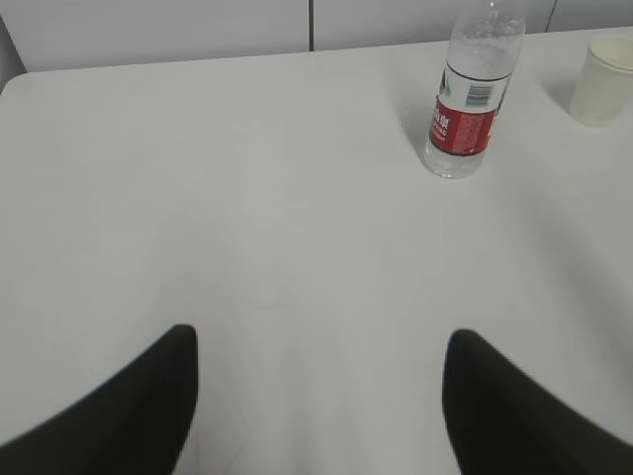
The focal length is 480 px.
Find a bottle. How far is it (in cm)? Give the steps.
Position in the image: (487, 39)
Edge pixels: (442, 79), (504, 94)
Size in pixels = √((504 − 442)² + (94 − 79)²) = 64 px
Actual size ≈ 5.9 cm
Distance from the camera = focal length × actual size ÷ size in pixels = 480 × 5.9 ÷ 64 = 44.2 cm
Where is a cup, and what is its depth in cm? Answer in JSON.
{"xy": [605, 84], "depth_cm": 55.2}
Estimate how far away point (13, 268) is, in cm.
45.4
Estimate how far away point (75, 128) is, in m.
0.607
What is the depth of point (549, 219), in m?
0.493
